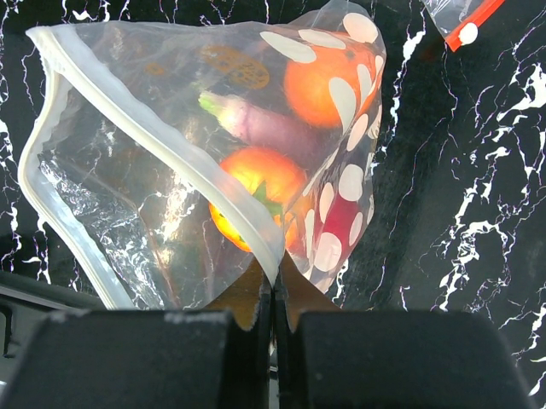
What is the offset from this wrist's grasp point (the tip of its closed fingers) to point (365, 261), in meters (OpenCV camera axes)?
(0.099, 0.039, 0.215)

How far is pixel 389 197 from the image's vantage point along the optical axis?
346mm

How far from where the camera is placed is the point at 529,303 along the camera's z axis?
1.187ft

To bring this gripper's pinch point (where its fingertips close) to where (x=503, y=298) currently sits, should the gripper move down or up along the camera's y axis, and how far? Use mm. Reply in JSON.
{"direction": "down", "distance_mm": 80}

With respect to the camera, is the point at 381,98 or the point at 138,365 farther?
the point at 381,98

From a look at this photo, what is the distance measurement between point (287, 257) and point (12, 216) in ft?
1.327

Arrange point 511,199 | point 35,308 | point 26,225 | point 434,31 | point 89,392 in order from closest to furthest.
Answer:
point 89,392
point 434,31
point 511,199
point 26,225
point 35,308

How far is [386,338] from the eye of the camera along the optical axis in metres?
0.032

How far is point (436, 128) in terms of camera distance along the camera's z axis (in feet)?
1.070

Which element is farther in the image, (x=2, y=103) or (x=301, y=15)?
(x=2, y=103)

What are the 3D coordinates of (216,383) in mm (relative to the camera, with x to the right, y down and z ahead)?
(-6, 18, 34)

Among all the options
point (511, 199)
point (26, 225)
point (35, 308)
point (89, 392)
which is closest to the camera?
point (89, 392)

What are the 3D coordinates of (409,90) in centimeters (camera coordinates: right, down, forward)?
(12.8, -11.3, 32.0)

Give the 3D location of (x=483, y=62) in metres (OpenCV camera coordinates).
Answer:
(0.194, -0.136, 0.309)

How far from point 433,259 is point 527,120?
16.3cm

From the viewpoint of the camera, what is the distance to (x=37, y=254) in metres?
0.393

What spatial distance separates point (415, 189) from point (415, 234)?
49 mm

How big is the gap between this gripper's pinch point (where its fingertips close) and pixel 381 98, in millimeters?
240

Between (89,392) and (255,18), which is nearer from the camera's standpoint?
(89,392)

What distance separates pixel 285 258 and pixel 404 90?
266 mm

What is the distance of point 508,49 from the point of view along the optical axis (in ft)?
1.001

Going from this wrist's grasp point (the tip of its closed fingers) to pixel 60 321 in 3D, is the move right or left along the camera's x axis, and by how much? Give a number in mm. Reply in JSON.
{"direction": "left", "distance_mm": 20}

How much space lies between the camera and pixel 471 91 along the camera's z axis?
31.6 cm

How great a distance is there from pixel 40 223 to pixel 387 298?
0.406 meters

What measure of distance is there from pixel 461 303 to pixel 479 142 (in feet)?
0.577

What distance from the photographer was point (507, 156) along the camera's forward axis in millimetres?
327

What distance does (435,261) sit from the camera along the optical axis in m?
0.358
